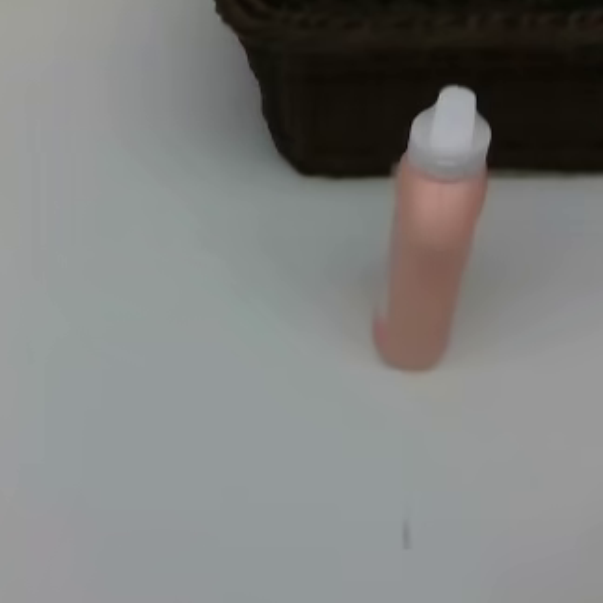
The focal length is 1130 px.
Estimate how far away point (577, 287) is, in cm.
49.2
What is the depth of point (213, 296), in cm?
48.9
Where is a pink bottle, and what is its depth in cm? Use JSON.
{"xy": [440, 170], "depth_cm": 38.5}
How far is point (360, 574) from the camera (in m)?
0.402
